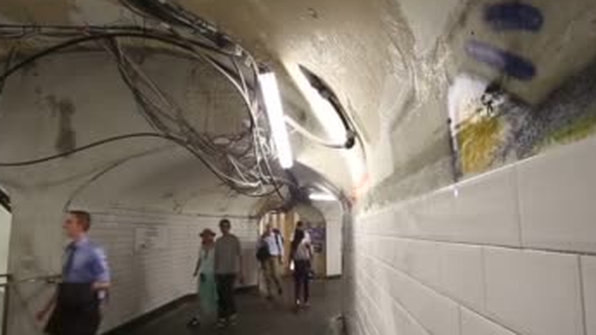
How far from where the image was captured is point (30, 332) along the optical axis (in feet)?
13.5

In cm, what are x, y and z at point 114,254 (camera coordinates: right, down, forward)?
(-272, 130, 543)

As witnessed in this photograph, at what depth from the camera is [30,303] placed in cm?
416

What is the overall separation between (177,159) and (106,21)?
2.19m

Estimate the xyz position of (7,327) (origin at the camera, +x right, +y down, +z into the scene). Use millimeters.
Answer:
(-3312, 1823, 4075)

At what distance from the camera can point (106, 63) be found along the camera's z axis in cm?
459

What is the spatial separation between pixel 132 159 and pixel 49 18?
73.3 inches

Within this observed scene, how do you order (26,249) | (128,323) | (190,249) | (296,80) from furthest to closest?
(190,249) > (128,323) > (26,249) > (296,80)

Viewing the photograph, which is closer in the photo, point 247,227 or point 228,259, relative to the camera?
point 228,259

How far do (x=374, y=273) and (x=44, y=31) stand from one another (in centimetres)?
375

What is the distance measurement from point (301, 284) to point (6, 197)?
5995 millimetres

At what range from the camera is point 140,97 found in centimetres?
381

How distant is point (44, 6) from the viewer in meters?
3.39

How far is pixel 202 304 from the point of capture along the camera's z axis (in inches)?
264

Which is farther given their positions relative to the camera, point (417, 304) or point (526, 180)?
point (417, 304)

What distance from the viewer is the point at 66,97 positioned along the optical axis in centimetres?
448

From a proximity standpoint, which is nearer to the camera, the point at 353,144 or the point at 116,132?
the point at 353,144

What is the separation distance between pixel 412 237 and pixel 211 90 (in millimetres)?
3569

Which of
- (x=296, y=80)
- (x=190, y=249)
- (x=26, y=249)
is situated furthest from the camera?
(x=190, y=249)

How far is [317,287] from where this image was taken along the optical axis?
1102 centimetres

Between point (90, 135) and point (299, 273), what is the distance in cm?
511

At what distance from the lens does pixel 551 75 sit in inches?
28.4

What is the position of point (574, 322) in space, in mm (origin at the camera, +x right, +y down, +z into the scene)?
(430, 244, 599)
